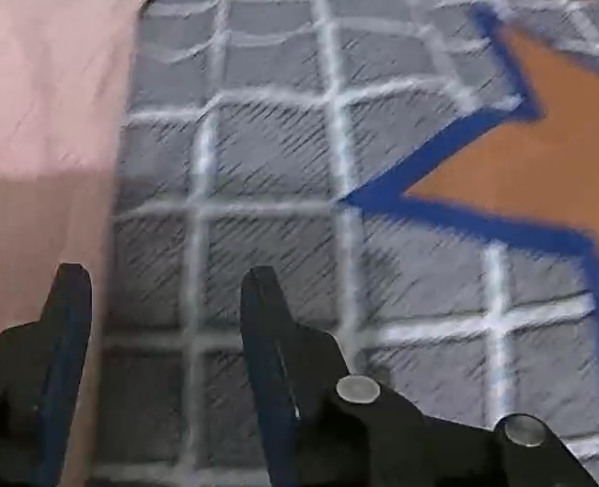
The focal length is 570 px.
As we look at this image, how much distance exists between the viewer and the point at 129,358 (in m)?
0.15

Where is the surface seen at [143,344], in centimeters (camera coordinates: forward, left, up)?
(15.1, 4.2, -2.9)

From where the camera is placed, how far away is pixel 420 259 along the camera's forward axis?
159 millimetres

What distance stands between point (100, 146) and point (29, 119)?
2.9 cm

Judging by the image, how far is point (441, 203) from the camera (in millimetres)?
164

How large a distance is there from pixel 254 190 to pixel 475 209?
6.6 centimetres

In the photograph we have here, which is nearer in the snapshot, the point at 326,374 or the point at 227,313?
the point at 326,374

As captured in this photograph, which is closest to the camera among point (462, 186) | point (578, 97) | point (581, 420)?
point (581, 420)

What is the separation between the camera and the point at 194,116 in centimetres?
17.8

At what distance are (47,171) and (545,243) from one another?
0.15m

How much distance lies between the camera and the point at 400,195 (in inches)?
6.52

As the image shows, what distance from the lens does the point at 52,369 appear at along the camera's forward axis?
3.25 inches

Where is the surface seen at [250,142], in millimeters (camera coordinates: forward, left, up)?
(173, 15, 31)

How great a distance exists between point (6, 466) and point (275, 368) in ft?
0.15

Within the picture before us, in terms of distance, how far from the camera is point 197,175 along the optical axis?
0.17 m

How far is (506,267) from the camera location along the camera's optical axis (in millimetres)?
156

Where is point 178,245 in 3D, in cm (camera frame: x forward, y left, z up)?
(15.8, 3.4, -0.1)

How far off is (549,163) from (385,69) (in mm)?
65

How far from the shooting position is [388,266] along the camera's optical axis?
6.25 inches

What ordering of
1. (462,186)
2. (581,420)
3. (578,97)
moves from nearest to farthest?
1. (581,420)
2. (462,186)
3. (578,97)

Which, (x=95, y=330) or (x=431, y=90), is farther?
(x=431, y=90)

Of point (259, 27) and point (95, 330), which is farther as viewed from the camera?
point (259, 27)

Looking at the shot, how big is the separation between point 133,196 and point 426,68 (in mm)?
108
